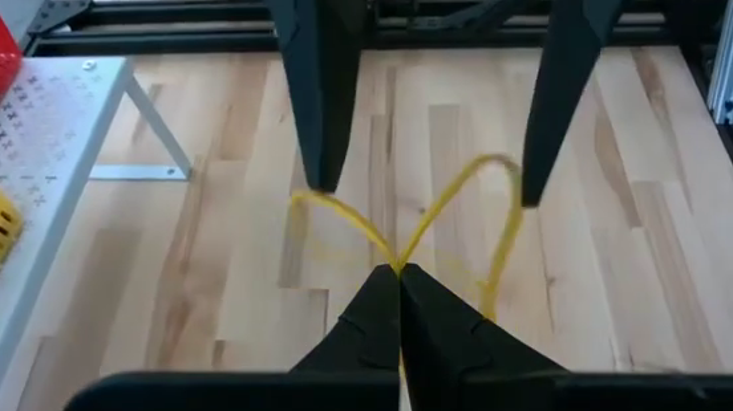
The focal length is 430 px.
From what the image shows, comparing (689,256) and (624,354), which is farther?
(689,256)

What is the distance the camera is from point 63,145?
0.263 m

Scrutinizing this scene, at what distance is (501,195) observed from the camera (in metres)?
0.389

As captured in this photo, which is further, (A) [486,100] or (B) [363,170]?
(A) [486,100]

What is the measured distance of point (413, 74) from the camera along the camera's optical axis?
0.465 metres

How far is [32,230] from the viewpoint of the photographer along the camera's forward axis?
0.770 ft

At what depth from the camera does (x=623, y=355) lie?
0.319 metres

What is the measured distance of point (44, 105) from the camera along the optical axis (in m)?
0.281

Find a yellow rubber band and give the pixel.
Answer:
(430,215)

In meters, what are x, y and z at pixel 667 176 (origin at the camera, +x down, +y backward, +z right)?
(-0.026, -0.391, 0.272)

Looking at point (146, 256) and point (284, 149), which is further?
point (284, 149)

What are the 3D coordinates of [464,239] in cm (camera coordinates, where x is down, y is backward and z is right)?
(2.9, -37.0, 8.3)

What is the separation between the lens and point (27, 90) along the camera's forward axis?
0.948 feet

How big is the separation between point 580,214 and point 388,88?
22.6 cm

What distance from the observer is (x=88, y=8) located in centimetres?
51.1

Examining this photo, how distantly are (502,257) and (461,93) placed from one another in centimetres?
18.4

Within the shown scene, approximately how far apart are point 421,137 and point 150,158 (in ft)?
0.888

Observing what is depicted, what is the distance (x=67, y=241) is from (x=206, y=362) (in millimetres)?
183
